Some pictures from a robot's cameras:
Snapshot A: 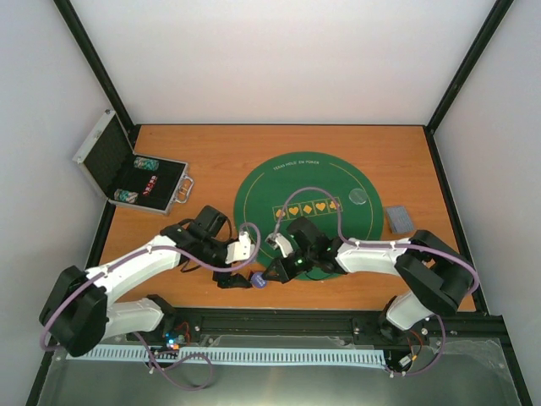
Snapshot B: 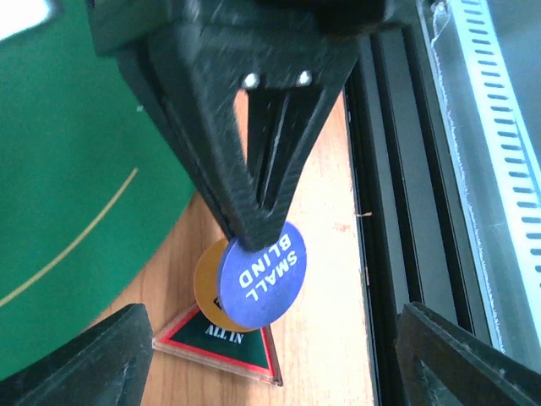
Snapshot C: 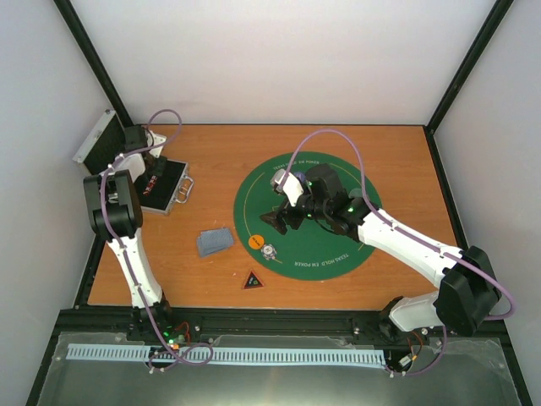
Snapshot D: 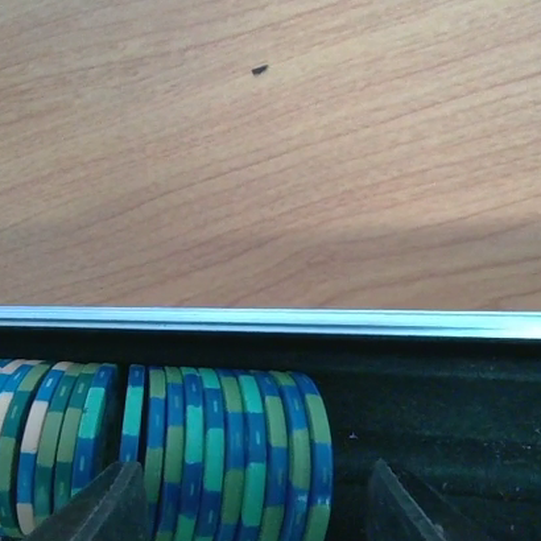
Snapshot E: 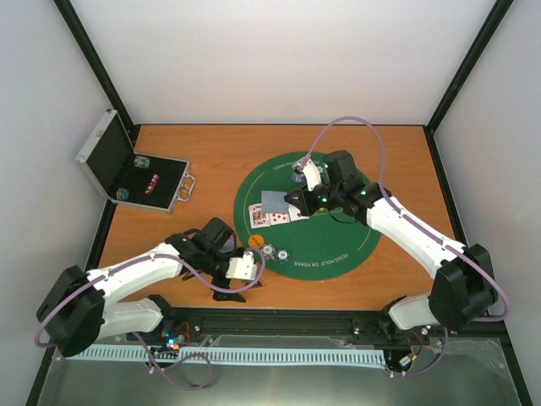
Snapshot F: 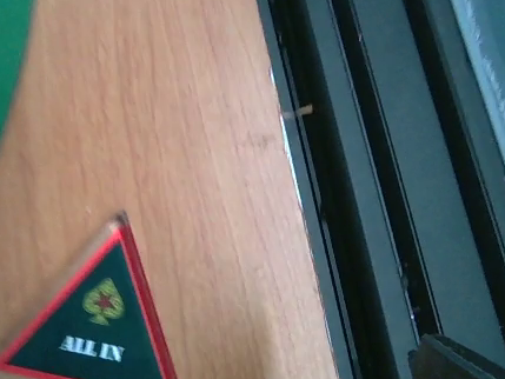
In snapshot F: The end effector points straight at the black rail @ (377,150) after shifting 67mm right and 18mm up.
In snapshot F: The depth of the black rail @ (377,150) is 165mm.
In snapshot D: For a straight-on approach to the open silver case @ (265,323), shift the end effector 2mm right and 25mm up.
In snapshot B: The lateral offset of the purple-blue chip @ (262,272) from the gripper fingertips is 4mm left.
